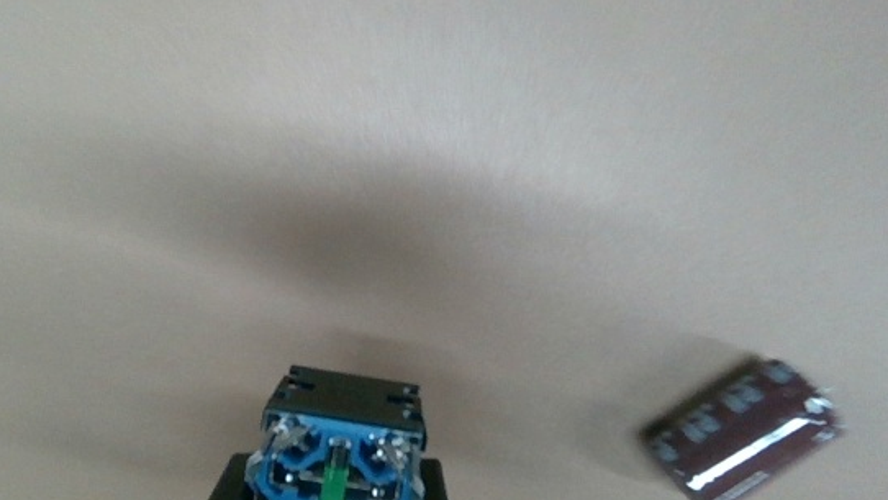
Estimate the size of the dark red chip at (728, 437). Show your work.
Real size ≈ 5.3 cm
Opposite edges: (670, 476), (811, 384)
Apparent size = sqrt((811 - 670)^2 + (476 - 384)^2) = 168 px
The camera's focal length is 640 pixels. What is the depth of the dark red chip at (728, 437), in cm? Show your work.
Distance = focal length * real size / apparent size = 640 * 5.3 / 168 = 20.2 cm
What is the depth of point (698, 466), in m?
0.204
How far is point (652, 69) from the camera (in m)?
0.207
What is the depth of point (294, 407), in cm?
13.4
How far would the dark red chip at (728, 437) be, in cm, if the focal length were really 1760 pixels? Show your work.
Distance = focal length * real size / apparent size = 1760 * 5.3 / 168 = 55.5 cm
